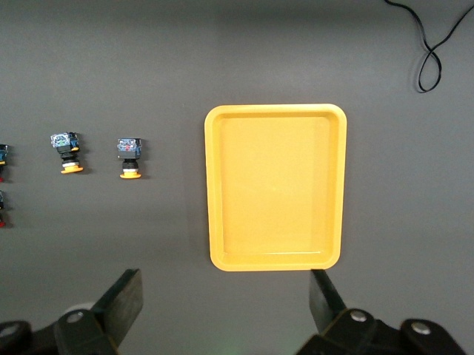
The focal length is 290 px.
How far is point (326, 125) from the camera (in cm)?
56.2
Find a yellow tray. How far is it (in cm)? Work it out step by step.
Pixel: (275, 157)
Edges: (275, 105), (277, 269)
Apparent size = sqrt((277 - 275)**2 + (269 - 105)**2) = 164 px
True size ~ 33.4 cm
Distance from the camera = focal length * true size / apparent size = 290 * 33.4 / 164 = 59.1 cm
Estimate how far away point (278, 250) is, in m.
0.61
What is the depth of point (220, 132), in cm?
56.4
